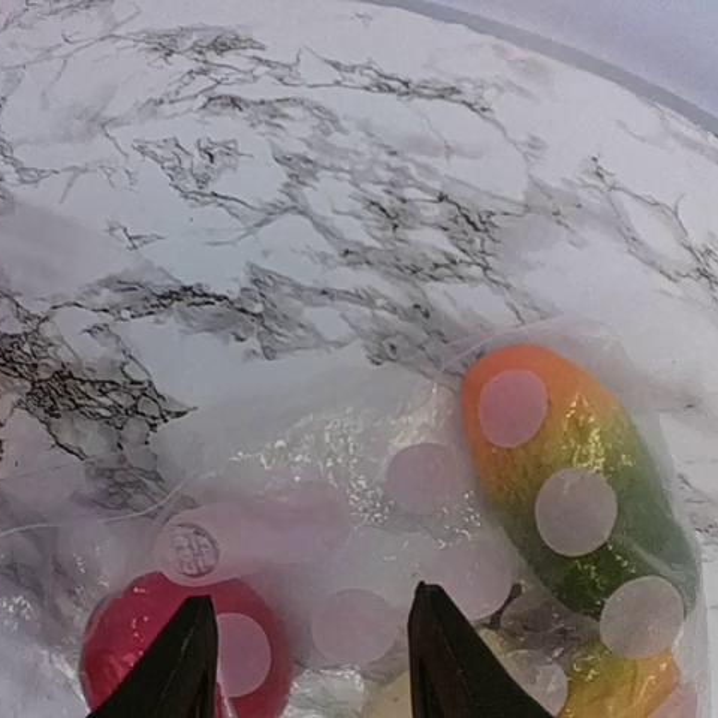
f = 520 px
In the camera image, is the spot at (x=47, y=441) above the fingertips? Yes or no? Yes.
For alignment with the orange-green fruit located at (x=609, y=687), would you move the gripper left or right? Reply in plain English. The orange-green fruit located at (x=609, y=687) lies to the gripper's right.
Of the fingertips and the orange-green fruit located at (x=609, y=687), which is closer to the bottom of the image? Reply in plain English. The orange-green fruit located at (x=609, y=687) is closer to the bottom edge than the fingertips.
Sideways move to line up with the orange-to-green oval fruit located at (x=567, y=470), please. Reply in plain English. The arm's lateral step to align the jaws with the orange-to-green oval fruit located at (x=567, y=470) is 0.079 m to the right.
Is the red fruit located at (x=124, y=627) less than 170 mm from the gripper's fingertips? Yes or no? yes
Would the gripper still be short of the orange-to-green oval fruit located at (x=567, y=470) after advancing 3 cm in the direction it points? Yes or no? yes
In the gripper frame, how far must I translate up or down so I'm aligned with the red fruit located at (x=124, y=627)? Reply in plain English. The gripper's vertical error to the red fruit located at (x=124, y=627), expressed in its own frame, is 0.047 m down.
